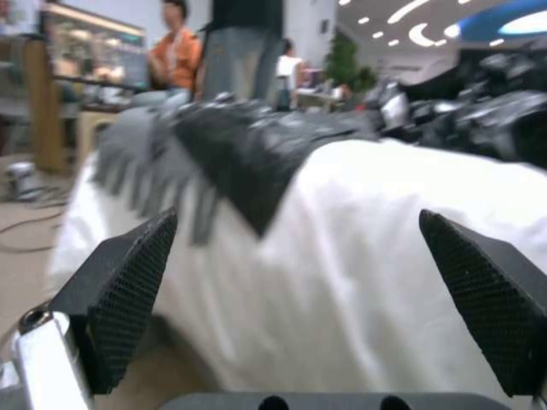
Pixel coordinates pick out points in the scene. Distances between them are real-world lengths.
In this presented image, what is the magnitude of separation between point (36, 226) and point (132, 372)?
0.952 metres

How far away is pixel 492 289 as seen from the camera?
8.0 centimetres

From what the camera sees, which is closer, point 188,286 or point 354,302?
point 354,302

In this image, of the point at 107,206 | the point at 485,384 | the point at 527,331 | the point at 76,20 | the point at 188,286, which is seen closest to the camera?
the point at 527,331

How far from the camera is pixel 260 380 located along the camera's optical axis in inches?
14.25

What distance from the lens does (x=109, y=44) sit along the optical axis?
1.639m

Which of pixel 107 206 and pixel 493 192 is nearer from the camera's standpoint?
pixel 493 192

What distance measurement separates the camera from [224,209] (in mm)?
384

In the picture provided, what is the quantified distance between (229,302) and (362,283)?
195 millimetres

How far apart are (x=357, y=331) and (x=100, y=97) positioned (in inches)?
75.83

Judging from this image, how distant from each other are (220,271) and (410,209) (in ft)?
0.819

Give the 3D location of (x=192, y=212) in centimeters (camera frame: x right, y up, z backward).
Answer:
(-12.2, -0.9, -41.9)

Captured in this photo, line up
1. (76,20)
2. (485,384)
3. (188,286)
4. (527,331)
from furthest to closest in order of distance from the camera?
(76,20)
(188,286)
(485,384)
(527,331)

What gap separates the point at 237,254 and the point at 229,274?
0.025 m

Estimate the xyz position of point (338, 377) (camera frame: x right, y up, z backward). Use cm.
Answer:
(6.9, -13.7, -29.1)

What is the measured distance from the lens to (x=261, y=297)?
0.346 m

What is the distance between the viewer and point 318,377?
1.006ft

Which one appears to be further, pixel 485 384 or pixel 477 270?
pixel 485 384

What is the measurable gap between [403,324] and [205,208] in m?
0.276

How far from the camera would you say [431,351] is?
0.252 metres

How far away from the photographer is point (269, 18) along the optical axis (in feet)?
3.741

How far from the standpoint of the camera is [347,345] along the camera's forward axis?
0.274 metres

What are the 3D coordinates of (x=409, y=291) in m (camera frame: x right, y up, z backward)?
(0.125, -0.060, -0.251)
